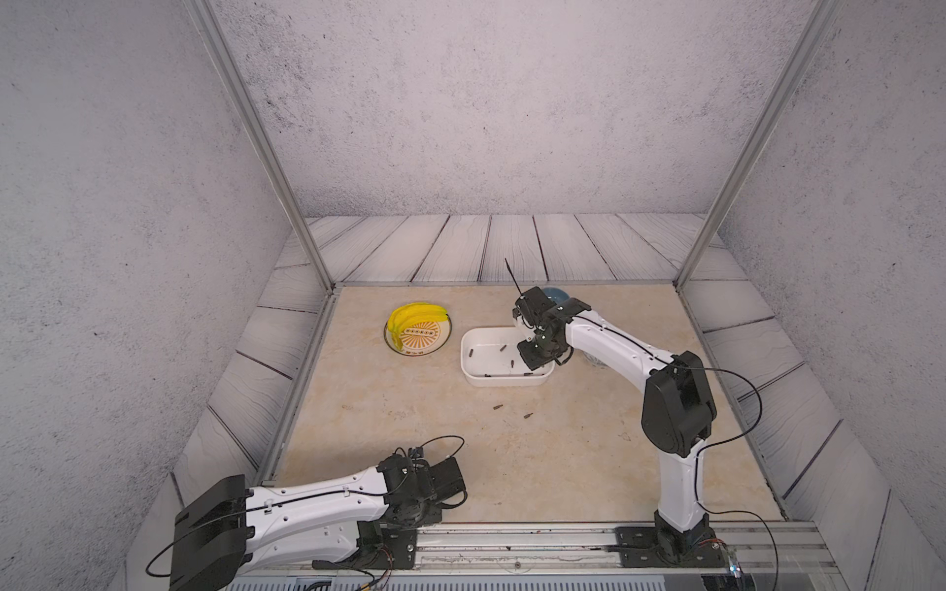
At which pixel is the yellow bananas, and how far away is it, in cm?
(402, 316), 107.5 cm
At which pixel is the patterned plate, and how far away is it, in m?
(418, 339), 1.083 m
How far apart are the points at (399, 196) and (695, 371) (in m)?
0.84
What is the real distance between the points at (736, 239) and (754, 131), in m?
0.27
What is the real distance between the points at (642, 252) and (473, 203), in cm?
56.2
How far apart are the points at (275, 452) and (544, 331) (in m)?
0.72
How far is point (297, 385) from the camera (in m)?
1.04
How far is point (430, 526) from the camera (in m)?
0.69
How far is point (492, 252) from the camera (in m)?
1.18
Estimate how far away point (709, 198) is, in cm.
103.6
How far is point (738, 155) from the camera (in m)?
0.94
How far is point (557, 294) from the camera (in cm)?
115.2
